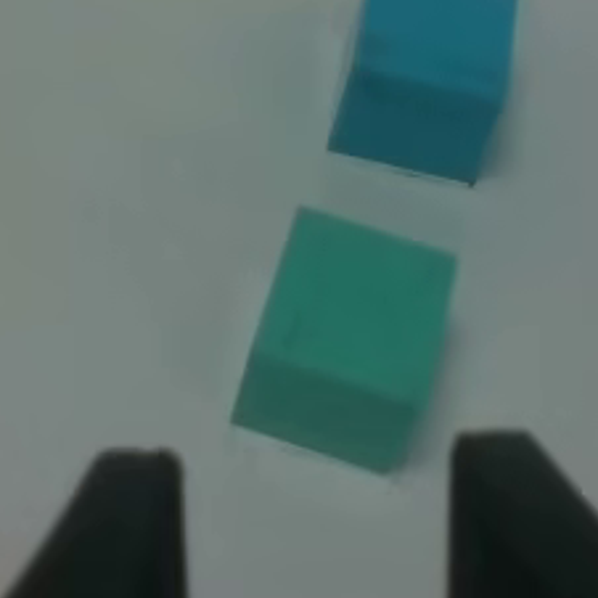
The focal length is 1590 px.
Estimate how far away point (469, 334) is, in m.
0.404
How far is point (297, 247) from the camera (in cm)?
37.0
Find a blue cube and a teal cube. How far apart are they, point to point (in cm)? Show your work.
Blue cube: pixel (432, 59), depth: about 40.7 cm
Teal cube: pixel (350, 337), depth: about 35.8 cm
Difference across the image: about 6.9 cm
Depth difference = 40.7 - 35.8 = 4.9 cm
Total distance = sqrt(difference across the image^2 + depth difference^2) = sqrt(6.9^2 + 4.9^2) = 8.5 cm
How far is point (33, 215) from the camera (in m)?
0.409
